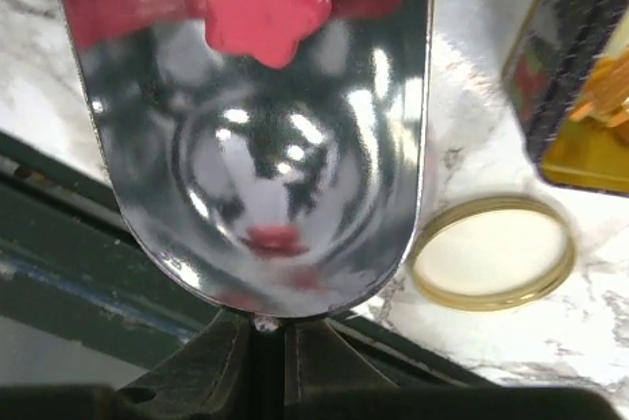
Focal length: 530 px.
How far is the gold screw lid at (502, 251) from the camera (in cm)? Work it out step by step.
True span ≈ 8.5 cm
Opposite edges: (412, 270), (571, 238)
Span in the image = sqrt((571 - 412)^2 + (270 - 238)^2) = 162 px
Depth = focal length * true span / span in the image = 530 * 8.5 / 162 = 27.8 cm
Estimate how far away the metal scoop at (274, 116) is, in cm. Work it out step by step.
True span ≈ 5.6 cm
Opposite edges: (92, 116), (423, 116)
Span in the image = 423 - 92 = 331 px
Depth = focal length * true span / span in the image = 530 * 5.6 / 331 = 9.0 cm
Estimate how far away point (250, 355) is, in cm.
9.3
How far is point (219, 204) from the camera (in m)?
0.10
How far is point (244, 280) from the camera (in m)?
0.10
